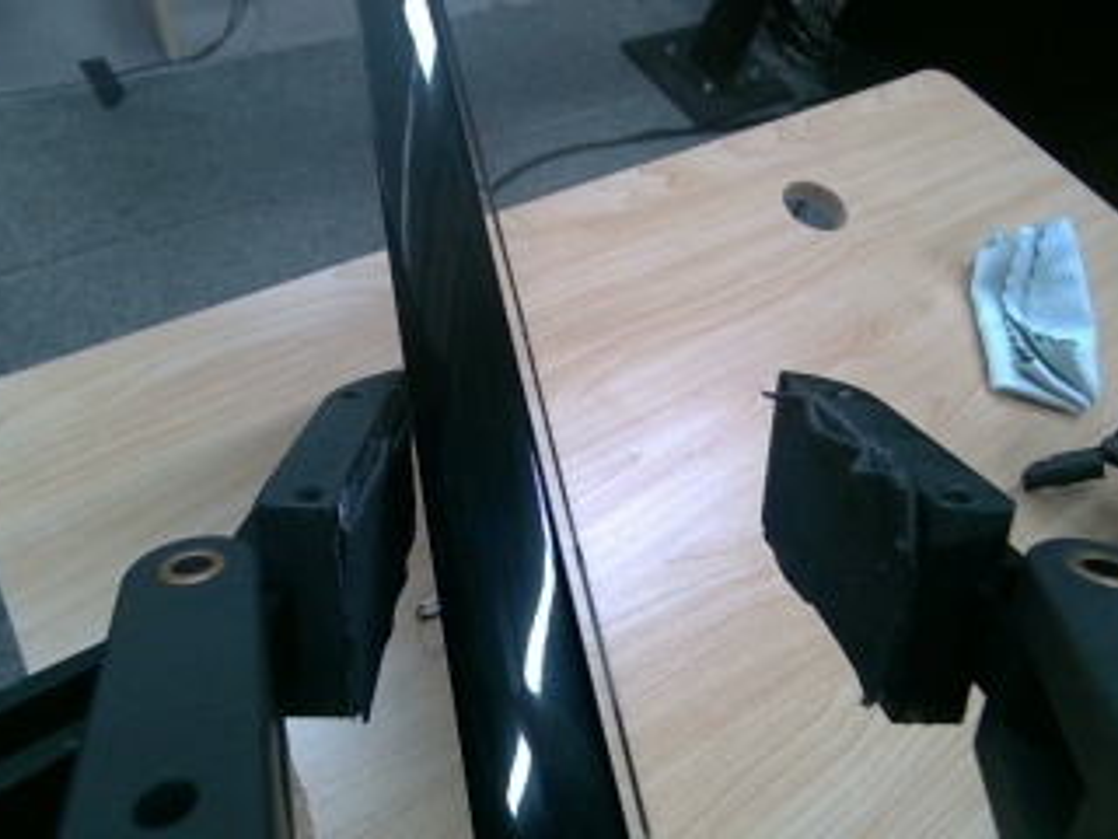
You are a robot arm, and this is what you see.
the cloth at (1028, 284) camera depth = 49.9 centimeters
